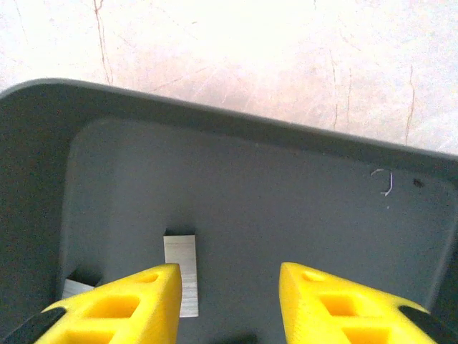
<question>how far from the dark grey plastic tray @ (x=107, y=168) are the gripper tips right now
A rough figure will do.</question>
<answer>6 centimetres</answer>
